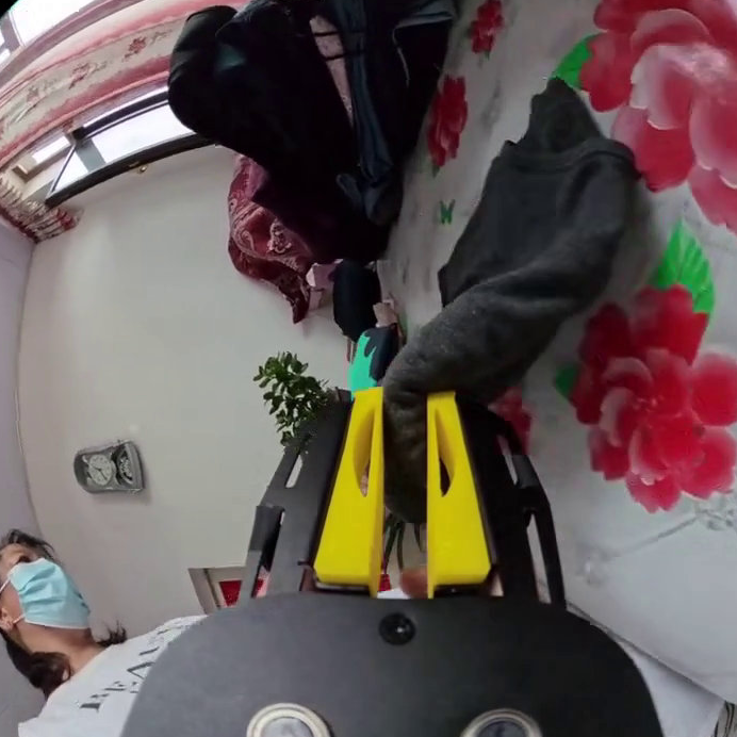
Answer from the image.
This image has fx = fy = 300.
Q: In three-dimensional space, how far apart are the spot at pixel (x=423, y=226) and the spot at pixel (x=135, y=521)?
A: 1.9 metres.
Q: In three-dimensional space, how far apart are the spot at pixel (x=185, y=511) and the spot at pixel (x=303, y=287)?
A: 1.3 metres.
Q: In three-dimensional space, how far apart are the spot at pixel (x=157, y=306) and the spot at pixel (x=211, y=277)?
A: 0.3 metres.
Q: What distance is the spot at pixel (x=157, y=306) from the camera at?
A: 1.4 metres.
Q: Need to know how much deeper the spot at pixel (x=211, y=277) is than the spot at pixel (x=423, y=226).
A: 1.0 metres.
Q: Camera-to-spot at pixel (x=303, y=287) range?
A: 1.3 metres.
